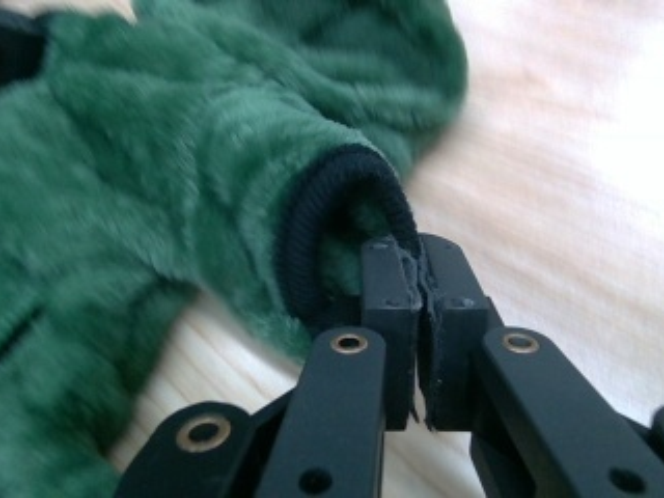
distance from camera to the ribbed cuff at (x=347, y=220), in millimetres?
~101 millimetres

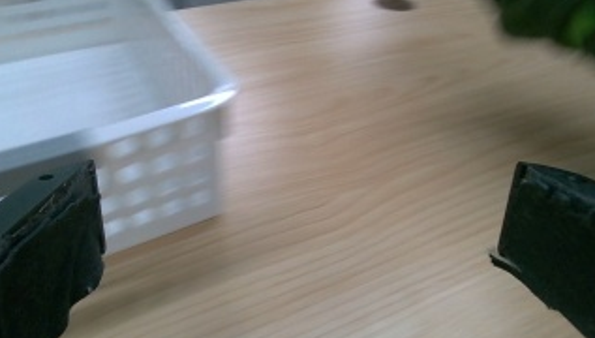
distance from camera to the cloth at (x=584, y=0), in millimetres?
~234 millimetres

